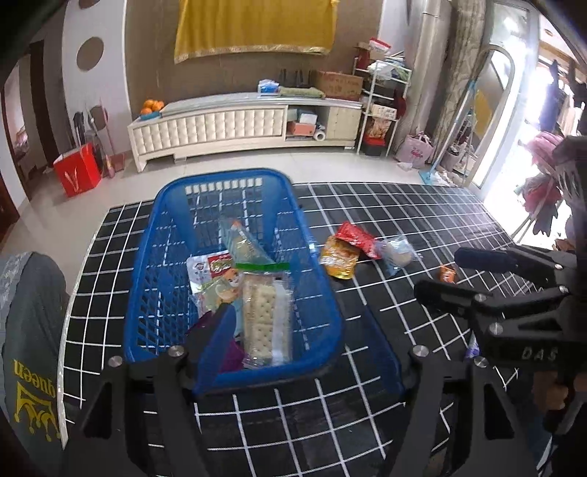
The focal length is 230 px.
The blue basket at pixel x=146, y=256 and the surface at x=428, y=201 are 627mm apart.
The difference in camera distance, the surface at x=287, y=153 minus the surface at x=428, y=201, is 1019mm.
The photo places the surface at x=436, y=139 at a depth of 1576mm.
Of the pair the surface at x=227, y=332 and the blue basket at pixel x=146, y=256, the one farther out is the blue basket at pixel x=146, y=256.
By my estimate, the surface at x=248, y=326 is 229mm from the camera.
